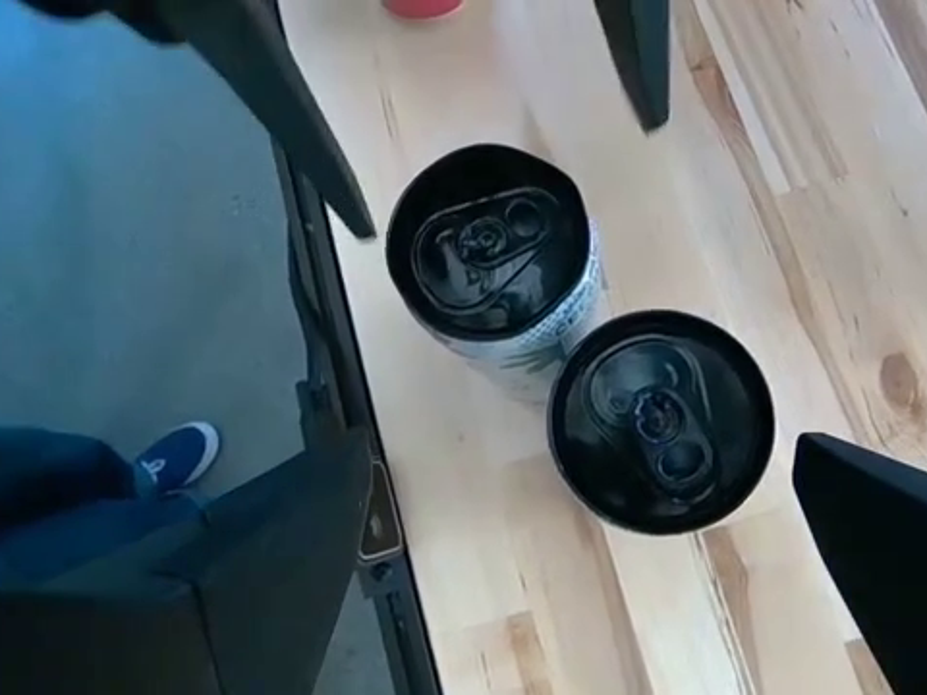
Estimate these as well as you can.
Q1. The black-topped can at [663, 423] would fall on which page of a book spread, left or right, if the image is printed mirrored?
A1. Left

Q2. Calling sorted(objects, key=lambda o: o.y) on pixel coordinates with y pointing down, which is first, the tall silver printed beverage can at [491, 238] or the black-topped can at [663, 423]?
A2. The tall silver printed beverage can

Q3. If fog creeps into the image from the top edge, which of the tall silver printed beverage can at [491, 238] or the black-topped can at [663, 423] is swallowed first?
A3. The tall silver printed beverage can

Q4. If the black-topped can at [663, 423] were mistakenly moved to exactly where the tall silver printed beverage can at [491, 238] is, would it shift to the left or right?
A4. Left

